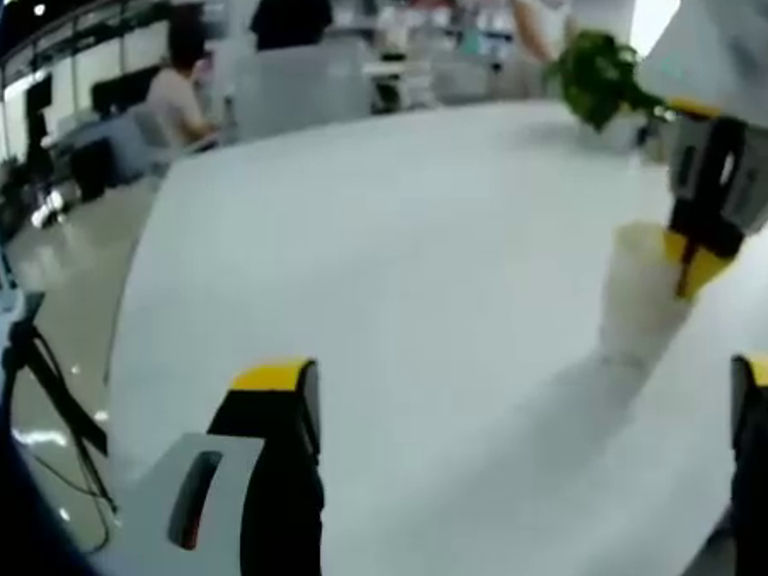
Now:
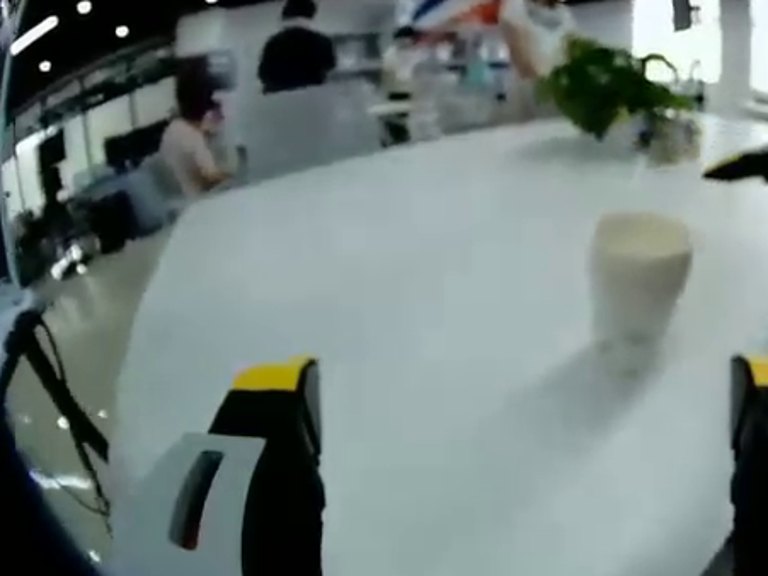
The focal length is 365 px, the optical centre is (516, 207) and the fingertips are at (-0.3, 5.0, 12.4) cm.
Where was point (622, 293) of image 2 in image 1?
[625, 303]
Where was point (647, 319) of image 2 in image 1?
[647, 337]
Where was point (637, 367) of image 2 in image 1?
[636, 382]
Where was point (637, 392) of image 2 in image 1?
[636, 408]
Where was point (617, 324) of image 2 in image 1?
[618, 336]
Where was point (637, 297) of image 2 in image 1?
[640, 309]
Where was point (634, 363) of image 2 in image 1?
[631, 377]
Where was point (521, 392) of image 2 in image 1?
[521, 399]
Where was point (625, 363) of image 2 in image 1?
[624, 376]
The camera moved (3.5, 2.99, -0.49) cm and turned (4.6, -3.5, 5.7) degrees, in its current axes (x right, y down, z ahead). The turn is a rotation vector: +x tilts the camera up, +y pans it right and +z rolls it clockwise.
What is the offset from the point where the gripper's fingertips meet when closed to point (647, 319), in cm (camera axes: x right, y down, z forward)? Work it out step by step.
Match in image 1: (647, 337)
Lens distortion: too large to triangulate
Depth ~ 22.3 cm
Right of the camera ~ 8.7 cm
Down from the camera ~ 7.4 cm
Offset = (right, down, depth) - fingertips = (8.7, 7.4, 22.3) - (-0.3, 5.0, 12.4) = (9.0, 2.4, 9.9) cm
Between the fingers? no
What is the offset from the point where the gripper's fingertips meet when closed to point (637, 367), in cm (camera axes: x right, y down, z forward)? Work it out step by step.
Match in image 1: (636, 382)
Lens distortion: too large to triangulate
Depth ~ 25.7 cm
Right of the camera ~ 9.6 cm
Down from the camera ~ 12.6 cm
Offset = (right, down, depth) - fingertips = (9.6, 12.6, 25.7) - (-0.3, 5.0, 12.4) = (9.9, 7.6, 13.3) cm
Between the fingers? no
